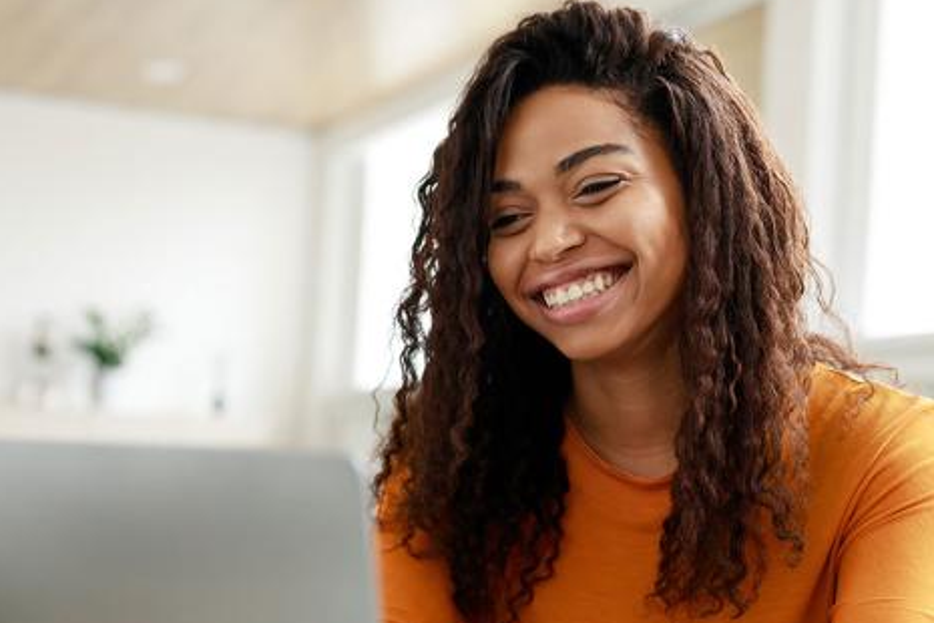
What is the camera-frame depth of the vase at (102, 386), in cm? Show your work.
Edge pixels: (108, 367), (94, 409)
Actual size parallel to the image plane ≈ 22.0 cm
Size in pixels = sqrt((108 - 94)^2 + (409 - 367)^2) = 44 px
Focal length ≈ 1340 px
Distance = focal length * actual size / size in pixels = 1340 * 22.0 / 44 = 670.0 cm
